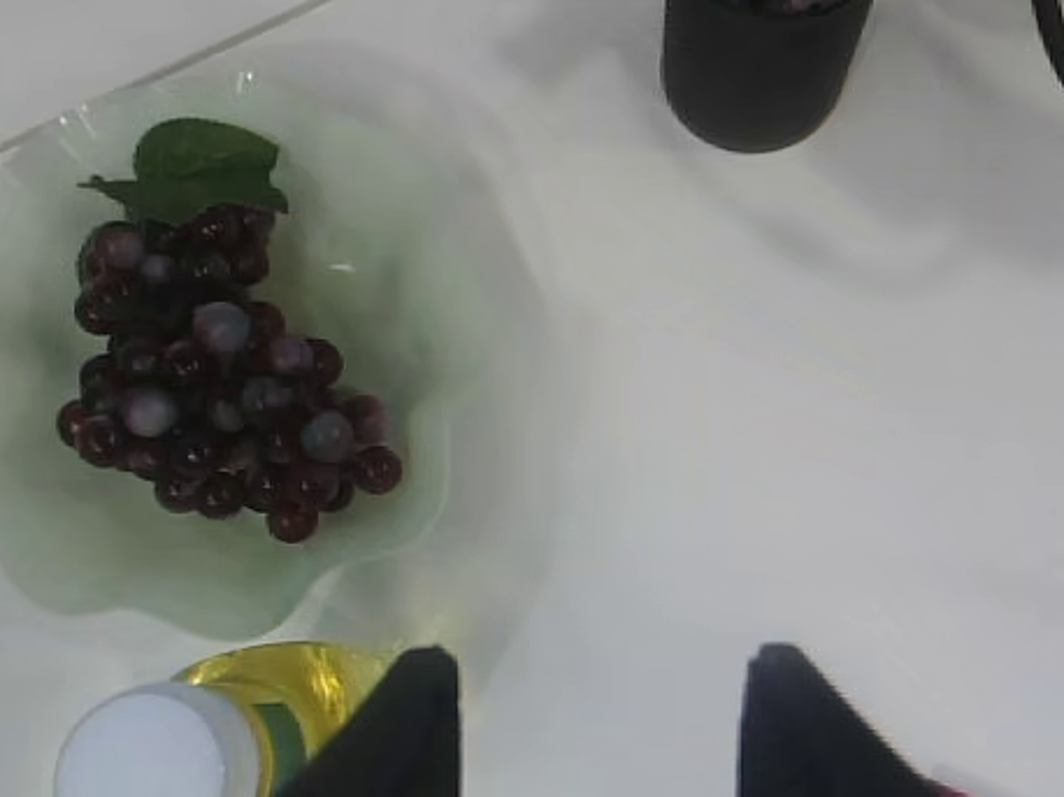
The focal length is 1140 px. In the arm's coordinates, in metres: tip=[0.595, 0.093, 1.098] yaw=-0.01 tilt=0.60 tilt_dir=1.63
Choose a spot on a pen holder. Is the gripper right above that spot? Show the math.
Pen holder: pixel (751, 77)
Spot straight below the gripper: (624, 699)
Offset right in the image ≈ 0.049 m
Offset up in the image ≈ 0.233 m
Image right, in the arm's axes = (cos(yaw), sin(yaw)) = (cos(-0.01), sin(-0.01)) = (1.000, -0.010)
Image up, in the arm's axes = (-sin(yaw), cos(yaw)) = (0.010, 1.000)
Move = offset right × image right + offset up × image up = 0.049 × (1.000, -0.010) + 0.233 × (0.010, 1.000) = (0.051, 0.233) m
Goal = tip + move = (0.595, 0.093) + (0.051, 0.233) = (0.646, 0.326) m
Distance to move = √(0.051² + 0.233²) = 0.239 m
Lined up (within 0.02 m)? 0.239 ≥ 0.02, so no
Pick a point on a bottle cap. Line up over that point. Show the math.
Bottle cap: pixel (156, 770)
Spot straight below the gripper: (624, 699)
Offset right in the image ≈ -0.100 m
Offset up in the image ≈ -0.014 m
Image right, in the arm's axes = (cos(yaw), sin(yaw)) = (cos(-0.01), sin(-0.01)) = (1.000, -0.010)
Image up, in the arm's axes = (-sin(yaw), cos(yaw)) = (0.010, 1.000)
Move = offset right × image right + offset up × image up = -0.100 × (1.000, -0.010) + (-0.014) × (0.010, 1.000) = (-0.100, -0.013) m
Goal = tip + move = (0.595, 0.093) + (-0.100, -0.013) = (0.495, 0.080) m
Distance to move = √((-0.100)² + (-0.013)²) = 0.101 m
Already lined up (within 0.02 m)? 0.101 ≥ 0.02, so no
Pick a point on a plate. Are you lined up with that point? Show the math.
Plate: pixel (379, 270)
Spot straight below the gripper: (624, 699)
Offset right in the image ≈ -0.104 m
Offset up in the image ≈ 0.175 m
Image right, in the arm's axes = (cos(yaw), sin(yaw)) = (cos(-0.01), sin(-0.01)) = (1.000, -0.010)
Image up, in the arm's axes = (-sin(yaw), cos(yaw)) = (0.010, 1.000)
Move = offset right × image right + offset up × image up = -0.104 × (1.000, -0.010) + 0.175 × (0.010, 1.000) = (-0.102, 0.176) m
Goal = tip + move = (0.595, 0.093) + (-0.102, 0.176) = (0.493, 0.269) m
Distance to move = √((-0.102)² + 0.176²) = 0.203 m
Lined up (within 0.02 m)? 0.203 ≥ 0.02, so no
